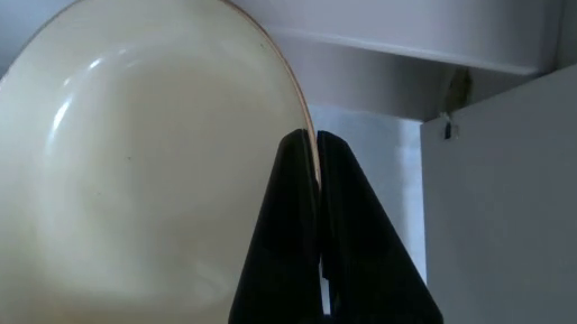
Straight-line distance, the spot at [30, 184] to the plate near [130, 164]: 48 millimeters.
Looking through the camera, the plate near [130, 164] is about 172 millimeters away.
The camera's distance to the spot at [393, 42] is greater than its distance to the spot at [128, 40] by 219 millimeters.
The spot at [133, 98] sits 169 millimeters from the camera.
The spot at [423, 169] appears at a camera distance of 683 millimeters.
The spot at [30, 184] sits 171 millimeters from the camera.
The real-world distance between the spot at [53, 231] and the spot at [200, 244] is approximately 72 millimeters.
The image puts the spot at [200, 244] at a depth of 166 millimeters.
